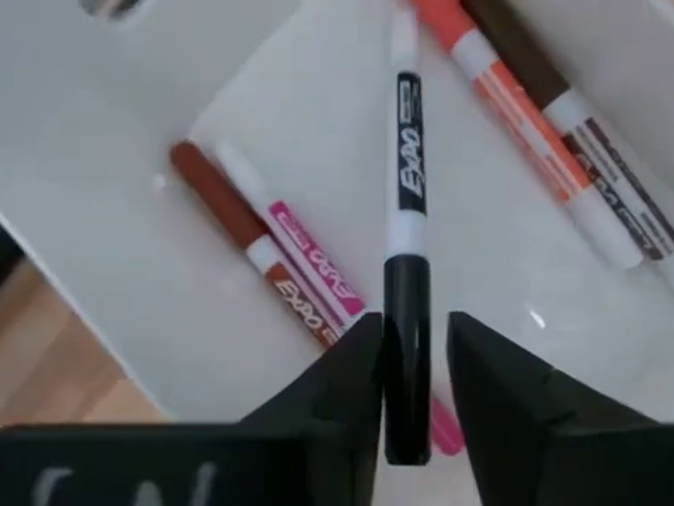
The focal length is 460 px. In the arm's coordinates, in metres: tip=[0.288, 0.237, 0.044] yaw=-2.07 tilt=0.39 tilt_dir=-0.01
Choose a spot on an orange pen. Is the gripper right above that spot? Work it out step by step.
Orange pen: pixel (521, 127)
Spot straight below the gripper: (419, 336)
Offset right in the image: about 0.030 m
Offset up in the image: about 0.061 m
Image right, in the arm's axes = (cos(yaw), sin(yaw)) = (cos(-2.07), sin(-2.07)) = (-0.479, -0.878)
Image up, in the arm's axes = (-sin(yaw), cos(yaw)) = (0.878, -0.479)
Move = offset right * image right + offset up * image up = 0.030 * (-0.479, -0.878) + 0.061 * (0.878, -0.479) = (0.039, -0.056) m
New position = tip + move = (0.288, 0.237) + (0.039, -0.056) = (0.327, 0.181) m
Length of the move = sqrt(0.039^2 + (-0.056)^2) = 0.068 m
Lined up (within 0.02 m)? 0.068 >= 0.02, so no
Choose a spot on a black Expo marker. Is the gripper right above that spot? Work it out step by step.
Black Expo marker: pixel (407, 267)
Spot straight below the gripper: (419, 336)
Offset right in the image: about 0.000 m
Offset up in the image: about 0.017 m
Image right, in the arm's axes = (cos(yaw), sin(yaw)) = (cos(-2.07), sin(-2.07)) = (-0.479, -0.878)
Image up, in the arm's axes = (-sin(yaw), cos(yaw)) = (0.878, -0.479)
Move = offset right * image right + offset up * image up = 0.000 * (-0.479, -0.878) + 0.017 * (0.878, -0.479) = (0.015, -0.008) m
New position = tip + move = (0.288, 0.237) + (0.015, -0.008) = (0.303, 0.229) m
Length of the move = sqrt(0.015^2 + (-0.008)^2) = 0.017 m
Lined up (within 0.02 m)? 0.017 < 0.02, so yes
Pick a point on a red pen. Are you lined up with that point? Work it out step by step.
Red pen: pixel (240, 231)
Spot straight below the gripper: (419, 336)
Offset right in the image: about -0.064 m
Offset up in the image: about 0.028 m
Image right, in the arm's axes = (cos(yaw), sin(yaw)) = (cos(-2.07), sin(-2.07)) = (-0.479, -0.878)
Image up, in the arm's axes = (-sin(yaw), cos(yaw)) = (0.878, -0.479)
Move = offset right * image right + offset up * image up = -0.064 * (-0.479, -0.878) + 0.028 * (0.878, -0.479) = (0.055, 0.043) m
New position = tip + move = (0.288, 0.237) + (0.055, 0.043) = (0.343, 0.280) m
Length of the move = sqrt(0.055^2 + 0.043^2) = 0.070 m
Lined up (within 0.02 m)? 0.070 >= 0.02, so no
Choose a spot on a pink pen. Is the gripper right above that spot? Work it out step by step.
Pink pen: pixel (304, 260)
Spot straight below the gripper: (419, 336)
Offset right in the image: about -0.042 m
Offset up in the image: about 0.018 m
Image right, in the arm's axes = (cos(yaw), sin(yaw)) = (cos(-2.07), sin(-2.07)) = (-0.479, -0.878)
Image up, in the arm's axes = (-sin(yaw), cos(yaw)) = (0.878, -0.479)
Move = offset right * image right + offset up * image up = -0.042 * (-0.479, -0.878) + 0.018 * (0.878, -0.479) = (0.036, 0.028) m
New position = tip + move = (0.288, 0.237) + (0.036, 0.028) = (0.324, 0.265) m
Length of the move = sqrt(0.036^2 + 0.028^2) = 0.046 m
Lined up (within 0.02 m)? 0.046 >= 0.02, so no
